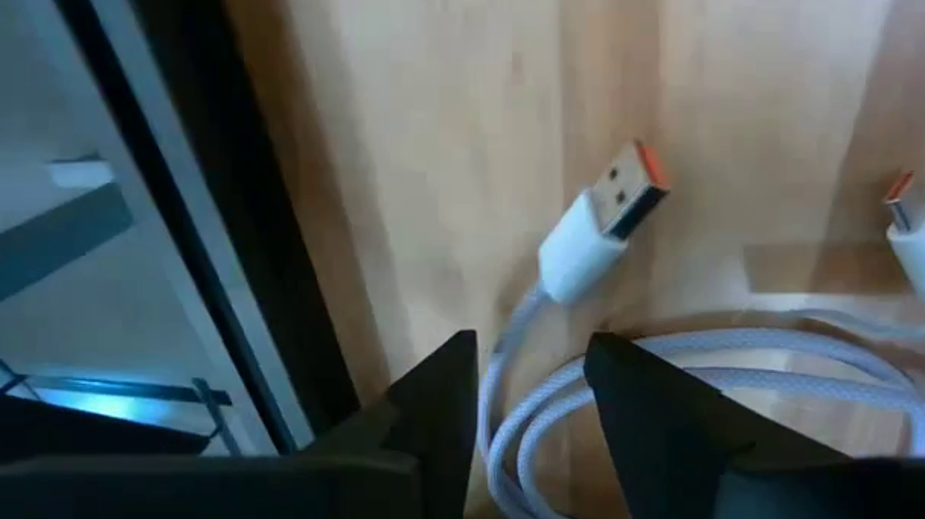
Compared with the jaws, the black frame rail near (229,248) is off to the left.
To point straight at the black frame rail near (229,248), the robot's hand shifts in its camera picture up.
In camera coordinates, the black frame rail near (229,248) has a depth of 9.4 cm.
